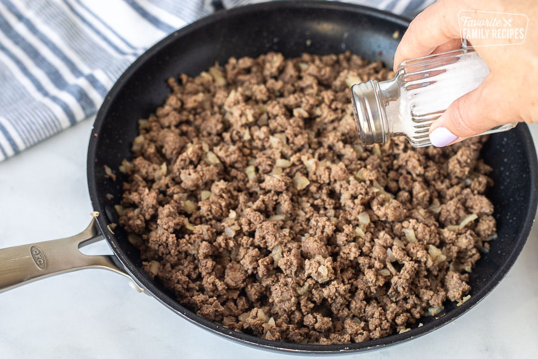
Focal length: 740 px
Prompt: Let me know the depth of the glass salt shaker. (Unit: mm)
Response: 361 millimeters

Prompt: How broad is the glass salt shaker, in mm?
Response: 41 millimeters

